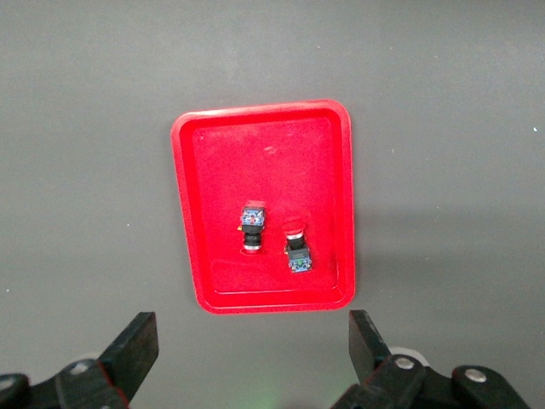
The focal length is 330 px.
At what distance from the camera does the red tray near [214, 170] appear? Answer in a sentence.
Answer:
The red tray near [214, 170] is at a depth of 52.7 centimetres.
Tell me the distance from the camera to the spot at pixel [209, 215]. Answer in a sentence.
Answer:
The distance between the lens and the spot at pixel [209, 215] is 54.6 centimetres.
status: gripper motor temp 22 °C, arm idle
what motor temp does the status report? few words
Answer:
22 °C
Tell me which of the spot at pixel [363, 28] and the spot at pixel [207, 339] is more distant from the lens. Answer in a sentence.
Answer:
Between the spot at pixel [363, 28] and the spot at pixel [207, 339], the more distant from the lens is the spot at pixel [207, 339].
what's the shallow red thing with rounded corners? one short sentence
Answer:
It's a red plastic tray.
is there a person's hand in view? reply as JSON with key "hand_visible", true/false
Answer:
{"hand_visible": false}
The spot at pixel [336, 144] — depth? Answer in a sentence.
Answer:
In camera coordinates, the spot at pixel [336, 144] has a depth of 49.7 centimetres.
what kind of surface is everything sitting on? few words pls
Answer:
plain grey flat surface
